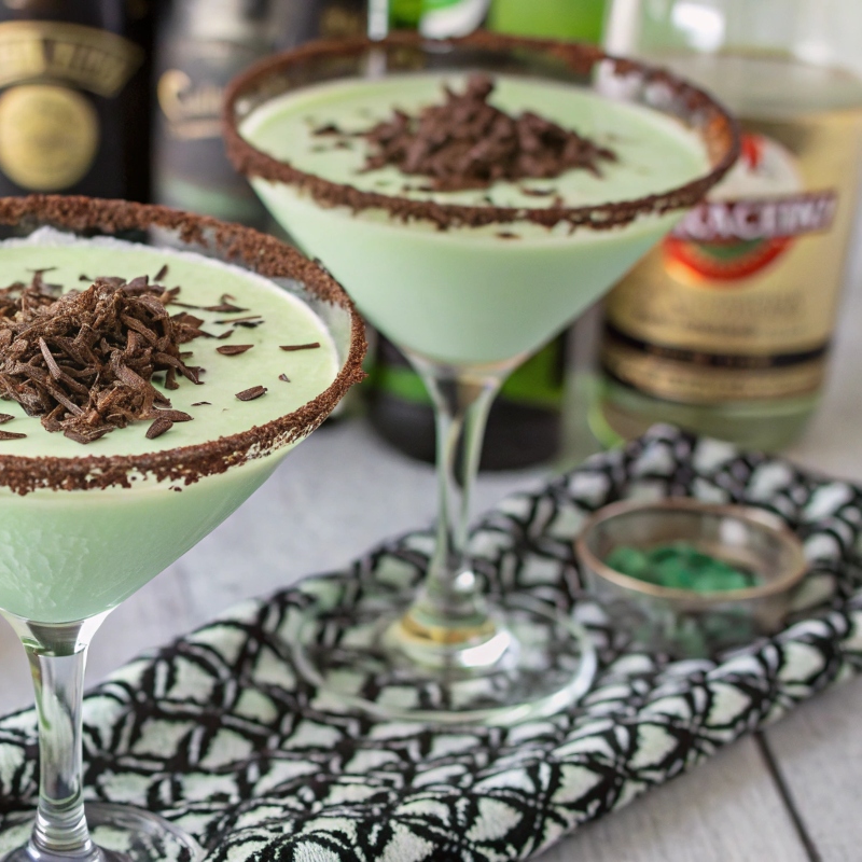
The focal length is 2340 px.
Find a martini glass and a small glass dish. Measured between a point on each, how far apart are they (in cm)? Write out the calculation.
Martini glass: at (467, 313), depth ~ 52.3 cm
Small glass dish: at (689, 607), depth ~ 55.0 cm
Difference in the image plane ~ 8.7 cm
Depth difference = 55.0 - 52.3 = 2.7 cm
Straight-line distance = sqrt(difference in the image plane**2 + depth difference**2) = sqrt(8.7**2 + 2.7**2) = 9.1 cm
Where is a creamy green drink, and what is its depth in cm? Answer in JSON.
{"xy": [63, 523], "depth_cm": 41.8}
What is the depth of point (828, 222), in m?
0.628
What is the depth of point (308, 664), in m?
0.554
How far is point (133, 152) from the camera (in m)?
0.670
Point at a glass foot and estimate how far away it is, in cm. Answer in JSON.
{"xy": [455, 689], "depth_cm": 55.6}
